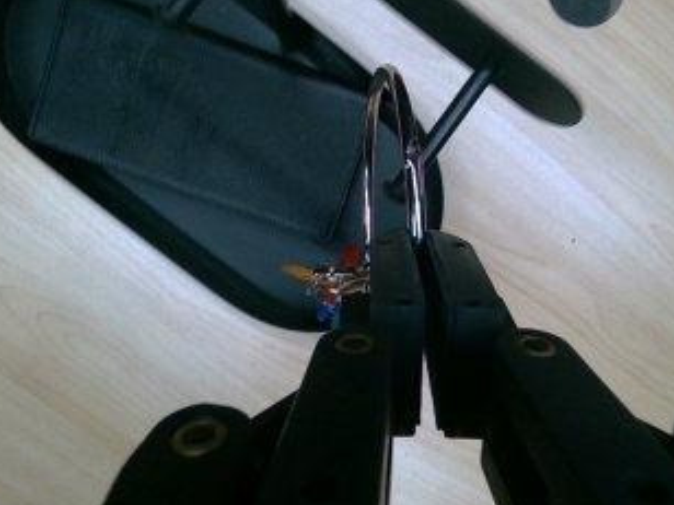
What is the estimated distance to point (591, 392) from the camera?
0.196 ft

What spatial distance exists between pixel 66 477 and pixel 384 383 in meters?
0.349

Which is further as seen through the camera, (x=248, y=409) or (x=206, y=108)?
(x=248, y=409)

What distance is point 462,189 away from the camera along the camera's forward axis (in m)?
0.298

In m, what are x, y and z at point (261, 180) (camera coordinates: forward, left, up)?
(0.285, 0.043, 0.042)

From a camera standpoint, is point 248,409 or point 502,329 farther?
point 248,409

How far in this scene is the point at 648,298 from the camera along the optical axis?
0.297 metres

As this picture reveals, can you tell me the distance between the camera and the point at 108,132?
28.5 cm

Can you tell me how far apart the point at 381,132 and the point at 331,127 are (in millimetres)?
33

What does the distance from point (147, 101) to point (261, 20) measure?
8.3cm

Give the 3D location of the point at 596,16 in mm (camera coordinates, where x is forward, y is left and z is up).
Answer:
(284, -163, 149)

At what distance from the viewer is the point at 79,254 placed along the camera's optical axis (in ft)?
1.034

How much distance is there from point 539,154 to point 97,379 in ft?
1.051

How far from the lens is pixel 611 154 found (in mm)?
291

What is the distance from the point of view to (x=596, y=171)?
0.292 metres

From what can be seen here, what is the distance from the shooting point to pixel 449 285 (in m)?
0.084
